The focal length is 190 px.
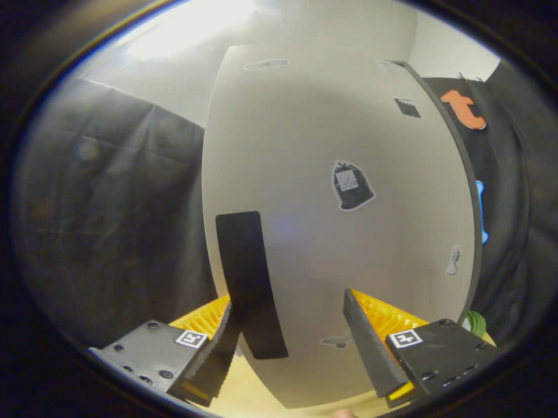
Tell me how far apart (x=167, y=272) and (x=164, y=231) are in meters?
0.189

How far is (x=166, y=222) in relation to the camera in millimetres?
687

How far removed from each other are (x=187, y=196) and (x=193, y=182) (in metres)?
0.090

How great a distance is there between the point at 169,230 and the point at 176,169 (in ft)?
1.020

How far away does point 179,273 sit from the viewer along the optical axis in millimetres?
685

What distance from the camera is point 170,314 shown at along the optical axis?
576 millimetres

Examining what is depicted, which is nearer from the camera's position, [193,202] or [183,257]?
[183,257]

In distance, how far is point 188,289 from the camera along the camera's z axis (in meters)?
0.689

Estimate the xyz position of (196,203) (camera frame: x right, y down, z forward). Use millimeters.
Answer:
(-394, -33, 845)

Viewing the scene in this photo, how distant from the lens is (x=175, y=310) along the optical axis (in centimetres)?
60.5

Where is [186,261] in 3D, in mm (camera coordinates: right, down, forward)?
(-407, 252, 730)

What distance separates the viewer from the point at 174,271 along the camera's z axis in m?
0.665

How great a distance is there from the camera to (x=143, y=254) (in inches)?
21.96

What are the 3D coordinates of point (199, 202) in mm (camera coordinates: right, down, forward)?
(-383, -36, 863)

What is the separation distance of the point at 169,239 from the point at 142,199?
217 millimetres

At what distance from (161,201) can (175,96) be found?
70.1cm

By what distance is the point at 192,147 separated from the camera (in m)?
0.869

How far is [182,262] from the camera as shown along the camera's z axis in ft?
2.333

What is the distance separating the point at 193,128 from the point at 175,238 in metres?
0.657
